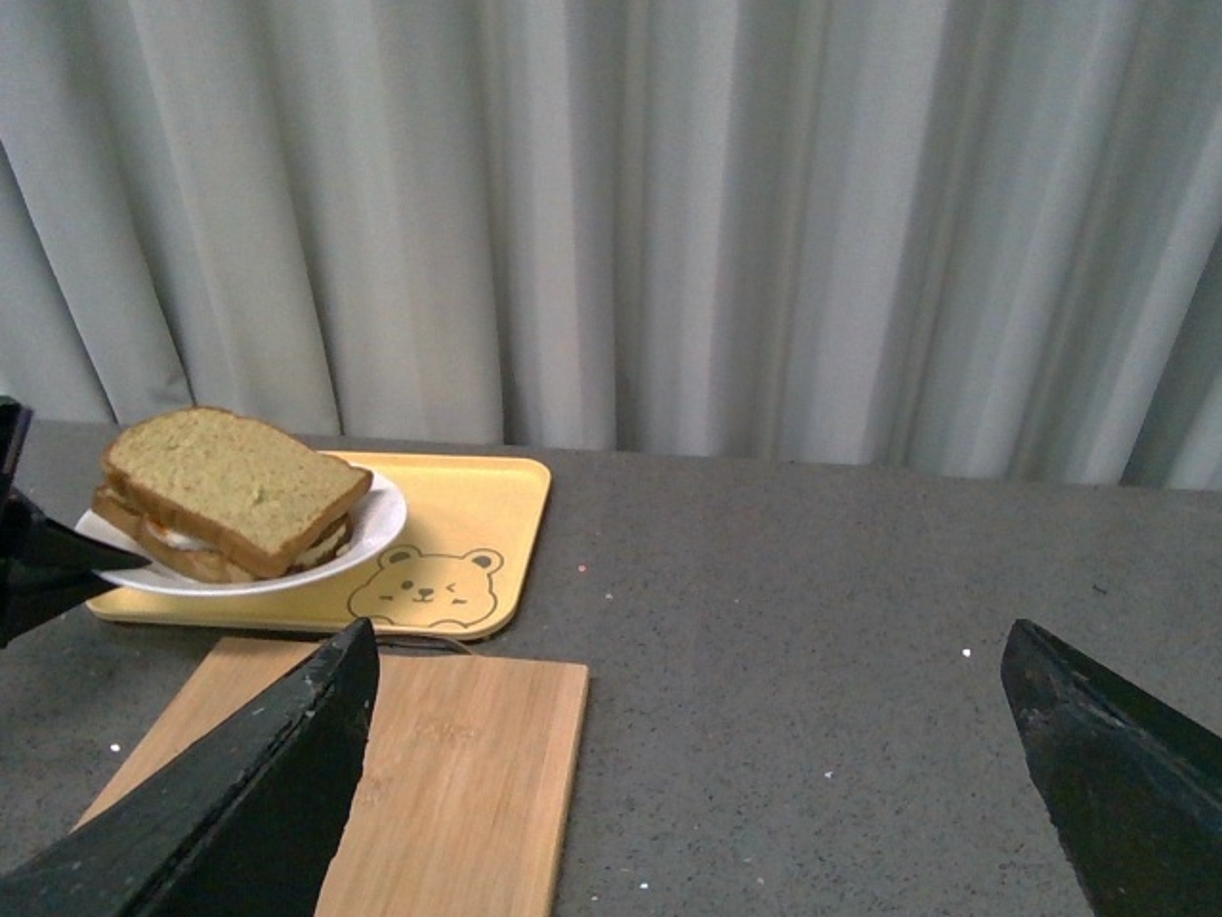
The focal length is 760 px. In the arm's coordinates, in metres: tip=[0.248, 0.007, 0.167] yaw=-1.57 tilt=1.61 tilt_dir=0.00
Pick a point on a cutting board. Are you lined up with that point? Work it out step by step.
Cutting board: pixel (461, 807)
Spot straight below the gripper: below the picture
Offset right in the picture: about -0.090 m
Offset up in the picture: about 0.174 m
Picture right, in the arm's axes = (cos(yaw), sin(yaw)) = (cos(-1.57), sin(-1.57)) = (0.001, -1.000)
Picture up, in the arm's axes = (-sin(yaw), cos(yaw)) = (1.000, 0.001)
Move = offset right * picture right + offset up * picture up = -0.090 * (0.001, -1.000) + 0.174 * (1.000, 0.001) = (0.174, 0.090) m
New position = tip + move = (0.248, 0.007) + (0.174, 0.090) = (0.422, 0.097) m
Distance to move = sqrt(0.174^2 + 0.090^2) = 0.196 m
Lined up (within 0.02 m)? 0.196 >= 0.02, so no
